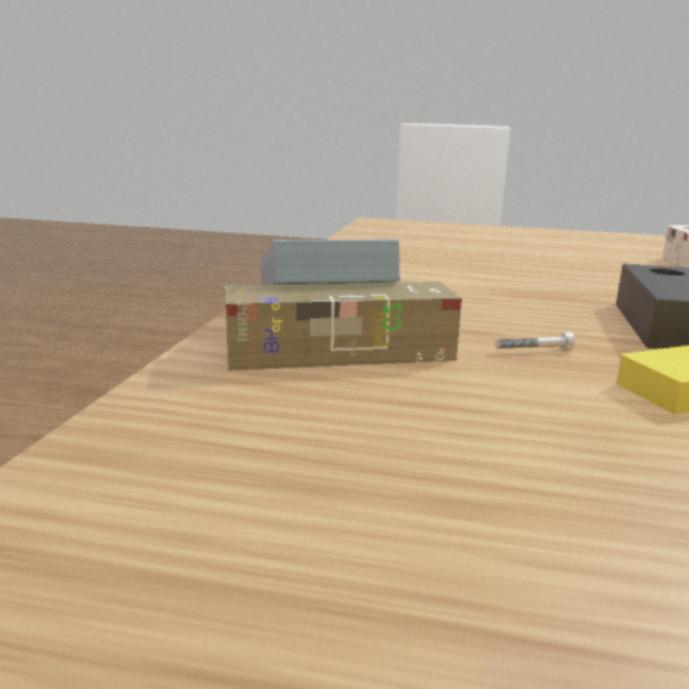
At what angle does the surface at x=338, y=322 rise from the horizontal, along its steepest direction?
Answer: 90°
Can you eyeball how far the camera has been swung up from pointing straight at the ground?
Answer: 71°
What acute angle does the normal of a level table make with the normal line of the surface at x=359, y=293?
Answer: 1°
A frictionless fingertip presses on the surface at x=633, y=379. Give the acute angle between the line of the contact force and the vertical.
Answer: 90°
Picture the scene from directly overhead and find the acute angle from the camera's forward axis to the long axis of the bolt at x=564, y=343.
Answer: 79°
